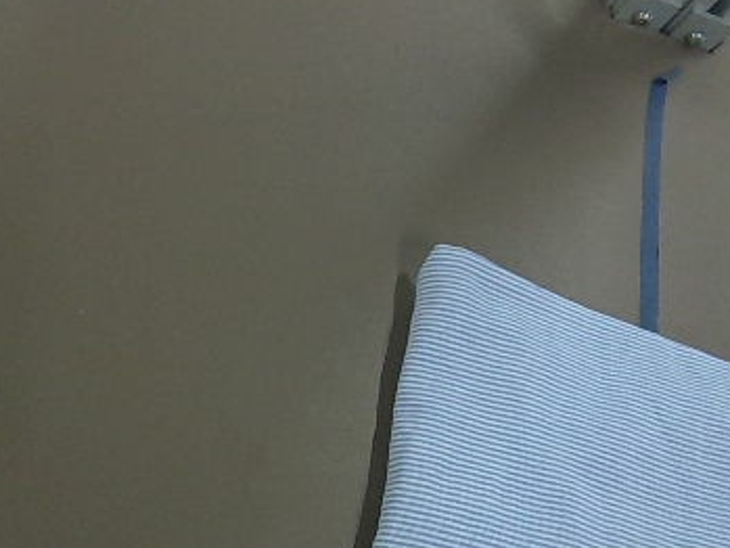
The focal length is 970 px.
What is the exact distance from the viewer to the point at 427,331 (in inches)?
16.53

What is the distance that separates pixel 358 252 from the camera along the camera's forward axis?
42.9 cm

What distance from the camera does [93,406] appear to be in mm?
357

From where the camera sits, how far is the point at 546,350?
0.44 m

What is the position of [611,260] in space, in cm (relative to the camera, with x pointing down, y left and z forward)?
(-0.6, -11.7, 47.8)

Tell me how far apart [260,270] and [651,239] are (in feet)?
0.66

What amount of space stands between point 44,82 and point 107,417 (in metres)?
0.15

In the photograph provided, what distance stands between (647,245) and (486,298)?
101 mm

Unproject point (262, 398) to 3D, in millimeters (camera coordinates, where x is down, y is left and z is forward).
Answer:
(50, 41, 384)

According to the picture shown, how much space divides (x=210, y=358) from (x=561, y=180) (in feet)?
0.67

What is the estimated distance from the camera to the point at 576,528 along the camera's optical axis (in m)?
0.41

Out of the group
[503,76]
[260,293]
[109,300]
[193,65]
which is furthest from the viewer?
[503,76]

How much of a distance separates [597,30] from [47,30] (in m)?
0.28

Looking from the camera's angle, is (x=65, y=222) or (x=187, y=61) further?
(x=187, y=61)

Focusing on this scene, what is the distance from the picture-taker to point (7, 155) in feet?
1.27

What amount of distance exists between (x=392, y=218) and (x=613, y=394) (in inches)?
4.95

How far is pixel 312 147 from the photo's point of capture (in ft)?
1.46

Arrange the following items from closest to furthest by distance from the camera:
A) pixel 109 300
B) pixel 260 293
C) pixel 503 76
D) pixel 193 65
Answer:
1. pixel 109 300
2. pixel 260 293
3. pixel 193 65
4. pixel 503 76

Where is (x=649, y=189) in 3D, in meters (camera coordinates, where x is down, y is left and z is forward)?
(-0.041, -0.141, 0.505)

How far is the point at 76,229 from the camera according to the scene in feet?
1.26

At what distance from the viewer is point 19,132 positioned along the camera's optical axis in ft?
1.30

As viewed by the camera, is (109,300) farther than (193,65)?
No

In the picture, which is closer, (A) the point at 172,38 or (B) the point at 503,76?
(A) the point at 172,38
